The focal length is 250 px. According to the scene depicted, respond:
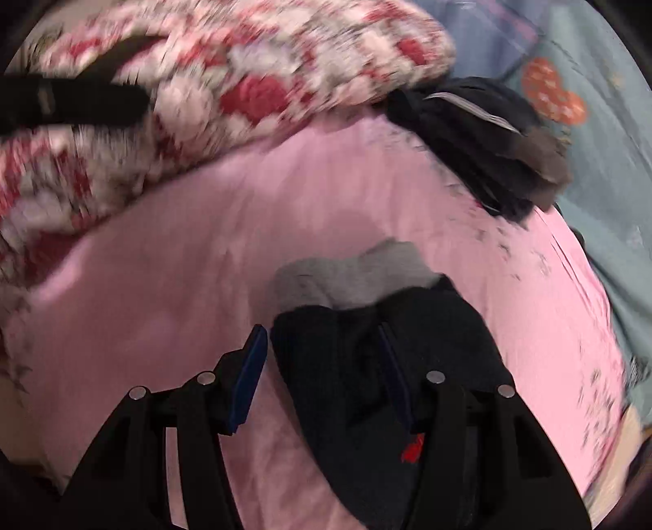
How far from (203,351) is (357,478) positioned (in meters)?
0.13

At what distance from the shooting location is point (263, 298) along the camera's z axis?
17.5cm

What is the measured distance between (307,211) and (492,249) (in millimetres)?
231

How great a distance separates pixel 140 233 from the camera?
0.565 feet

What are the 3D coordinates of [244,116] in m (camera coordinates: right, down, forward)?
(-0.077, -0.147, 0.206)

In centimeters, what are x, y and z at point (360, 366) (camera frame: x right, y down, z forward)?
(2.1, 5.6, 13.1)

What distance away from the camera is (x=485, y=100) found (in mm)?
202

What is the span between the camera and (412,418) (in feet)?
0.21

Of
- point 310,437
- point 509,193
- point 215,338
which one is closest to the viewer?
point 310,437

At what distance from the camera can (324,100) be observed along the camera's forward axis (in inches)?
9.88

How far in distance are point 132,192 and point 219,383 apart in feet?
0.67

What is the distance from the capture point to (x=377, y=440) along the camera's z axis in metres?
0.12

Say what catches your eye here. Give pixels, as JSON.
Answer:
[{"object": "dark pants", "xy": [346, 367]}]

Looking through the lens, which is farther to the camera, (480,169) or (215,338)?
(480,169)

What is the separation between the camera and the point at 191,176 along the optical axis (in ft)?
0.71

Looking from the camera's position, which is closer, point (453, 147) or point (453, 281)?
point (453, 281)

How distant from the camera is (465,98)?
218 millimetres

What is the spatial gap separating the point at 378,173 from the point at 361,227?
8.8cm
